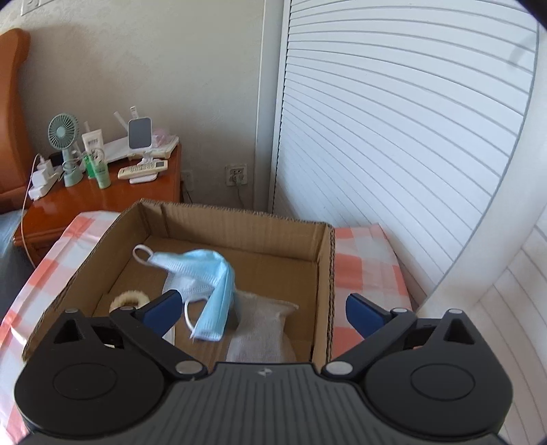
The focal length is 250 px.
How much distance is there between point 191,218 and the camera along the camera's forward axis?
313mm

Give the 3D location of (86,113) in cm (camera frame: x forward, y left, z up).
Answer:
(62.7, 60.0, 40.6)

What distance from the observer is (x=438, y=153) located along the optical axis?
256mm

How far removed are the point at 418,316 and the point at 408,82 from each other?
0.32 metres

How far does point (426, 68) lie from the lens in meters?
0.23

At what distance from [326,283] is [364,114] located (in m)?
0.32

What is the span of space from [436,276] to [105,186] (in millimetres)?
730

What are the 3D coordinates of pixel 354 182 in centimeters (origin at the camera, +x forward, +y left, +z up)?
(46.6, -17.2, 10.0)

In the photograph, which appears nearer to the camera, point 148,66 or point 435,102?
point 435,102

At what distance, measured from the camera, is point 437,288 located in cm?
24.3

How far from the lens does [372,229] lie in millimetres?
402

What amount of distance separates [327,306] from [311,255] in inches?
4.60

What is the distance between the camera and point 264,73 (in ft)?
2.36

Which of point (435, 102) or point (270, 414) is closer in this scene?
point (270, 414)

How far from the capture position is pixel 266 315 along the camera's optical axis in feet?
0.74

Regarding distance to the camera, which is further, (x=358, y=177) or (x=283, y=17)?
(x=283, y=17)

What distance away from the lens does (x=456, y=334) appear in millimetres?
68
